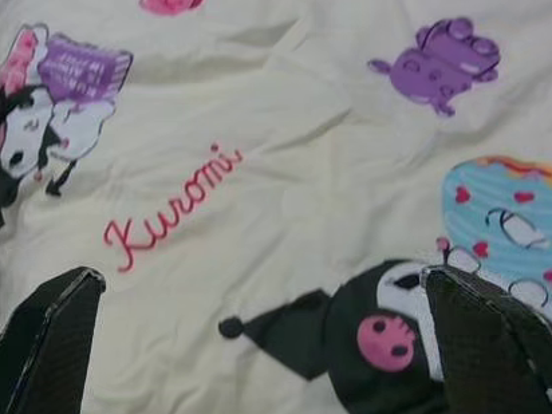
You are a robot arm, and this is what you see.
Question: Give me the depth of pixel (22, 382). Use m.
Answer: 0.069 metres.

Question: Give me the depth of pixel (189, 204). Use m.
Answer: 0.450 metres.

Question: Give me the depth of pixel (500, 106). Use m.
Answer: 0.488 metres.

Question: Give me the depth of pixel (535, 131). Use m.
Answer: 0.471 metres.

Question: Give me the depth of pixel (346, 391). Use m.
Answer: 0.371 metres.

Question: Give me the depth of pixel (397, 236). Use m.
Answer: 0.421 metres.

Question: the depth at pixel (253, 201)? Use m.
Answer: 0.447 metres.

